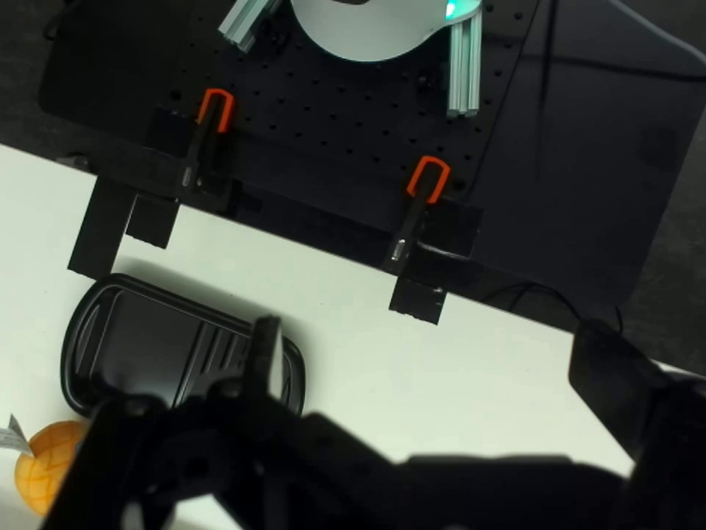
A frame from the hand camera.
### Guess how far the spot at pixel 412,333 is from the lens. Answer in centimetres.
54.4

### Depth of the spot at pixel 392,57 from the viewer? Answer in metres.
0.468

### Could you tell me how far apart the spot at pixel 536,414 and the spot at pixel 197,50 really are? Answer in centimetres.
48.1

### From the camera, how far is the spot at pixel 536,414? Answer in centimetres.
53.5

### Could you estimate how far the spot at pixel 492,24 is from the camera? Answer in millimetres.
485

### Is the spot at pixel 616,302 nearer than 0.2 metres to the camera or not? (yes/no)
no

